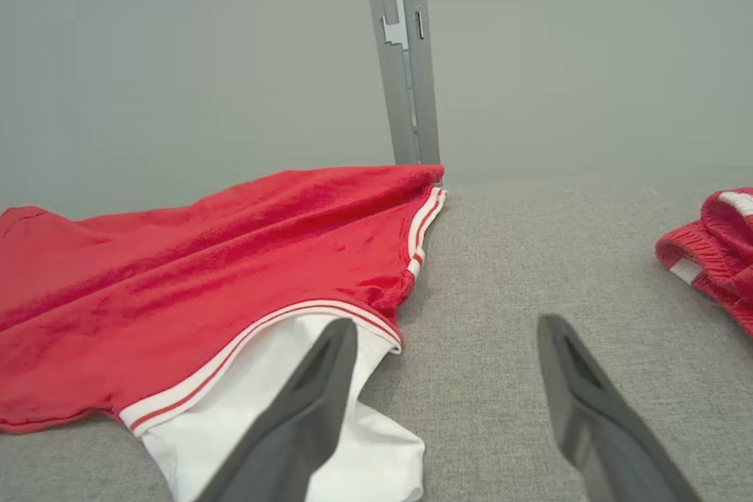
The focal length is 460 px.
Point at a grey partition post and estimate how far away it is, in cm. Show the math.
Location: (412, 137)
Edges: (380, 65), (430, 60)
Size in pixels = √((430 - 380)² + (65 - 60)²) = 50 px
Real size ≈ 7.6 cm
Depth = focal length × real size / size in pixels = 460 × 7.6 / 50 = 69.9 cm
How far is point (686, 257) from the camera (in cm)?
28.4
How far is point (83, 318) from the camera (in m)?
0.288
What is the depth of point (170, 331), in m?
0.282
